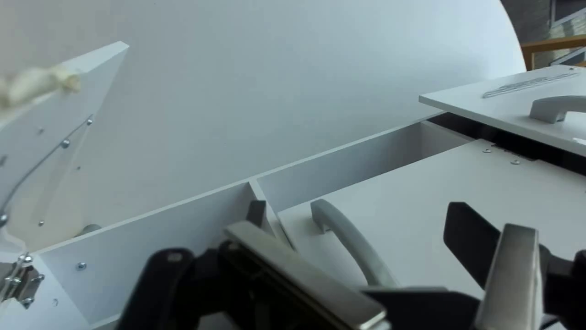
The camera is 17 in above the work surface.
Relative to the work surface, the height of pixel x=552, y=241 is 12 in.
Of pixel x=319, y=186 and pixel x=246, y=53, pixel x=319, y=186 is higher.
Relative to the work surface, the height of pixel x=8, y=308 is 6 in.
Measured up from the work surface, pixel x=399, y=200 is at 8 in.
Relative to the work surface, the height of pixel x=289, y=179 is 3 in.
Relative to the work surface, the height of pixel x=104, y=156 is 0 in.
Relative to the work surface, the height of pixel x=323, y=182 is 3 in.
